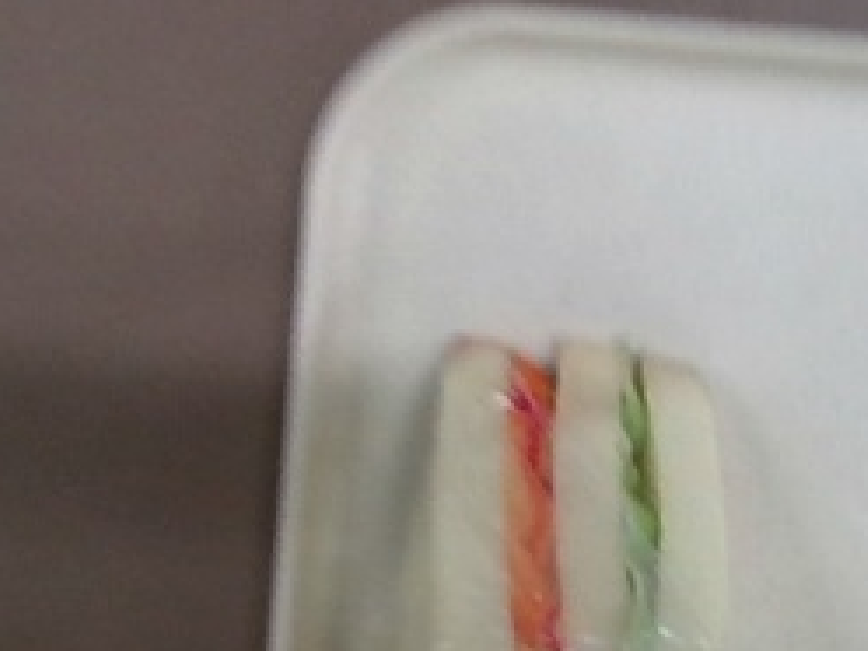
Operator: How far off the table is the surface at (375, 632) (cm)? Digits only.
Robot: 0.0
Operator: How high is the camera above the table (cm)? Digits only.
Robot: 26.0
